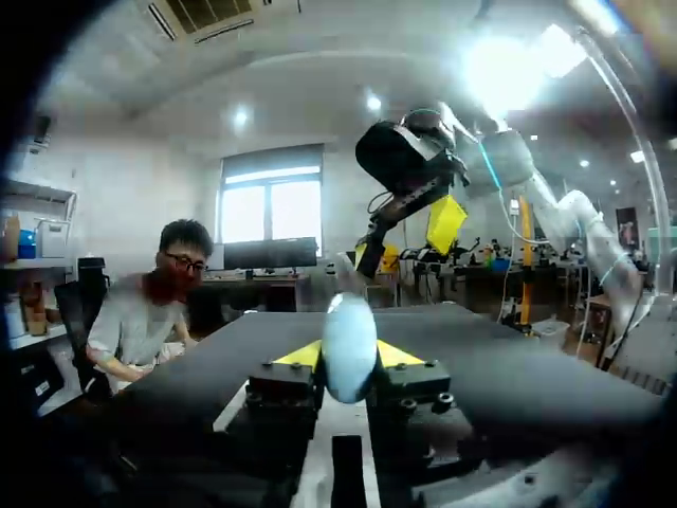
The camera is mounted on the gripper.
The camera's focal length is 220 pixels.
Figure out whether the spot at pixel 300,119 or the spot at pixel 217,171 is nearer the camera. the spot at pixel 300,119
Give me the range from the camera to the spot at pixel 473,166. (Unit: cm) about 30.9 centimeters
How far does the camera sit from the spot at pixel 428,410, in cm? about 5.8 centimeters
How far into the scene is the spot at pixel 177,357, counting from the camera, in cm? about 29.2 centimeters
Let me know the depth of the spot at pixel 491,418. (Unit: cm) about 14.6 centimeters
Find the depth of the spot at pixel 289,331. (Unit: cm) about 49.2 centimeters
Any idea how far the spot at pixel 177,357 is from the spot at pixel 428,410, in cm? about 43.8 centimeters
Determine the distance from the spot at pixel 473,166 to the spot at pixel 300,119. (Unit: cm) about 258.4 centimeters
